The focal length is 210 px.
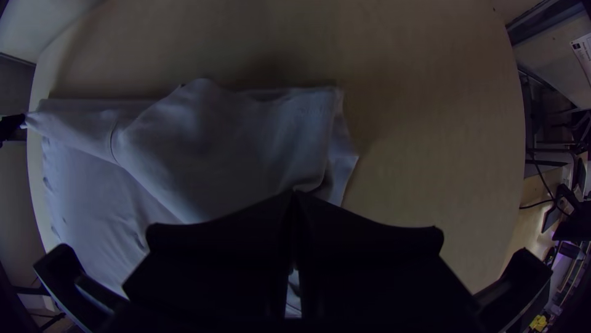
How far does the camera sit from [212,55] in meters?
0.193

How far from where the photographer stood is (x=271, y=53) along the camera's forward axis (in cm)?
19.1

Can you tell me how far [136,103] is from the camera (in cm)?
19.4

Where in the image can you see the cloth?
(234, 148)

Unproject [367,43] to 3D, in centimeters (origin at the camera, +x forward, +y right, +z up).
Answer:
(19.0, 7.4, 9.9)

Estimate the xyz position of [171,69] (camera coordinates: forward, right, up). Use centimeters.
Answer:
(19.4, -13.5, 7.8)

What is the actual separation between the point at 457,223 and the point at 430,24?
24.2cm

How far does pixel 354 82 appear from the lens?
7.47 inches

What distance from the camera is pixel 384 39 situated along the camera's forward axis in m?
0.189

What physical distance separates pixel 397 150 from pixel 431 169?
0.048 m

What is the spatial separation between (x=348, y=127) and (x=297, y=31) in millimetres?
107

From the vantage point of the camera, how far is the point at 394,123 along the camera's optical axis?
188mm

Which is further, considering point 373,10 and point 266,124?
point 373,10

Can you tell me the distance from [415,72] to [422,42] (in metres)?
0.042

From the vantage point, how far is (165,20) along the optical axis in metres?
0.196

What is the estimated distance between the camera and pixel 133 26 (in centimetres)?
19.8
